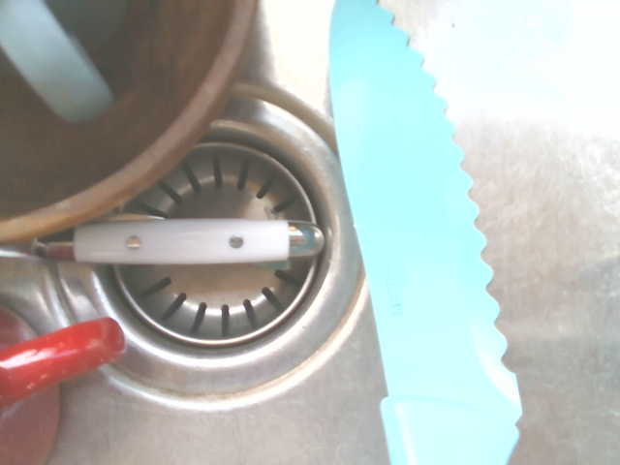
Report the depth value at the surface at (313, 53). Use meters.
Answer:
0.219
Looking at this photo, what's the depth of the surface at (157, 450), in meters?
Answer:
0.210
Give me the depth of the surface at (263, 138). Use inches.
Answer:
8.6
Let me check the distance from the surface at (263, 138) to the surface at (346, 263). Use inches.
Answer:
2.2
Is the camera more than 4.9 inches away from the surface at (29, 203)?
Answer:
Yes.
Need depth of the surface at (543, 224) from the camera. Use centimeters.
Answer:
22.1
